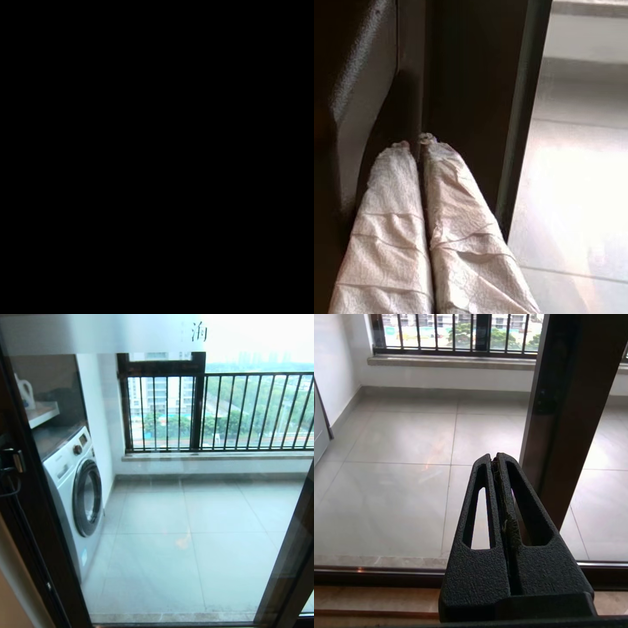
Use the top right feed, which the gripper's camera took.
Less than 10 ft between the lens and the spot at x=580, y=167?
yes
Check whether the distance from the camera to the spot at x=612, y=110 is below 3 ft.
no
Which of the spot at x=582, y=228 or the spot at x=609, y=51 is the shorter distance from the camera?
the spot at x=582, y=228
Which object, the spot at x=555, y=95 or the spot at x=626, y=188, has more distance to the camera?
the spot at x=555, y=95
